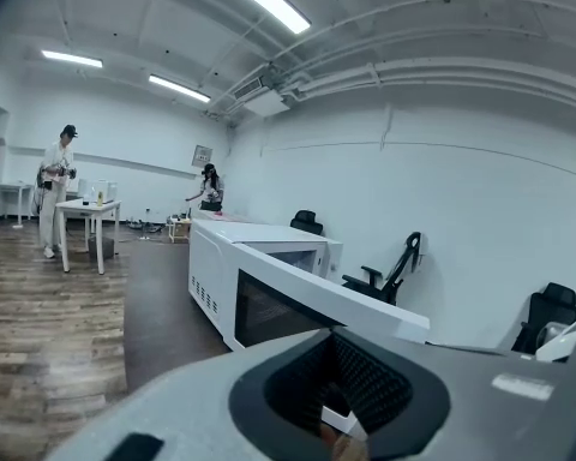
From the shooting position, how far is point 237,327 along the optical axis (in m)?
0.351

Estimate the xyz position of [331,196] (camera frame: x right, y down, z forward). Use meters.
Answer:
(0.583, -0.471, 2.387)

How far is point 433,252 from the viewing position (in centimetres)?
140.4

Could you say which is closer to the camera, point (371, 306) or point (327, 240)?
point (371, 306)

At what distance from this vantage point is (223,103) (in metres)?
3.899

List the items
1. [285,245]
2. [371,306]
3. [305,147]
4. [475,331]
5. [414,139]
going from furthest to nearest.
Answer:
[305,147] > [414,139] > [475,331] > [285,245] > [371,306]

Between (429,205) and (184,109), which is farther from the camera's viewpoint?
(184,109)

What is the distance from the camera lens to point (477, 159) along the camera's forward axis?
111.1cm

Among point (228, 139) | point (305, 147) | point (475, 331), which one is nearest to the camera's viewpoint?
point (475, 331)

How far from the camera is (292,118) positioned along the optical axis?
318.2 centimetres

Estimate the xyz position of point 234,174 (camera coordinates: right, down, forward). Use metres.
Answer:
(-1.367, -1.404, 4.559)

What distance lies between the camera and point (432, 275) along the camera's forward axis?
4.542ft

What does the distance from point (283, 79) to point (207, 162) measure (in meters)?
3.132

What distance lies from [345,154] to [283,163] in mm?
1254

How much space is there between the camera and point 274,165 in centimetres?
339.8

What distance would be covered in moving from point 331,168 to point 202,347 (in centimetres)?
248.5

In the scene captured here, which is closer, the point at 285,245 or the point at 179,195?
the point at 285,245

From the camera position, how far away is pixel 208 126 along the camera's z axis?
4.511 m

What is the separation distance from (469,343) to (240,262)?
2.167 meters

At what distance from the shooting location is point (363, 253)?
1985mm

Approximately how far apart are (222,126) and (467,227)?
18.933 ft

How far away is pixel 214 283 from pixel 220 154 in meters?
5.386

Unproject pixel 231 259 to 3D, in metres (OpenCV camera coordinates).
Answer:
(-0.117, 0.058, 0.368)
